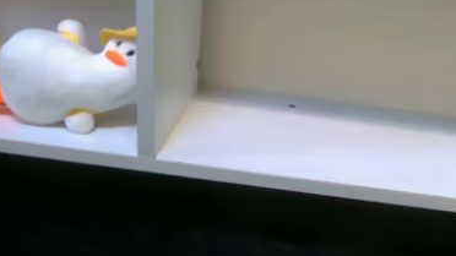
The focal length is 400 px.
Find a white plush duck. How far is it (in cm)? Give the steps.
Position in the image: (65, 83)
Opposite edges: (29, 122), (40, 30)
Size in the image = √((40 − 29)² + (122 − 30)²) = 93 px
True size ≈ 7.4 cm
Distance from the camera = focal length × true size ÷ size in the image = 400 × 7.4 ÷ 93 = 31.8 cm
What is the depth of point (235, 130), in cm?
37.7
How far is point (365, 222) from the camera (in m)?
0.423
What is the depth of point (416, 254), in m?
0.387
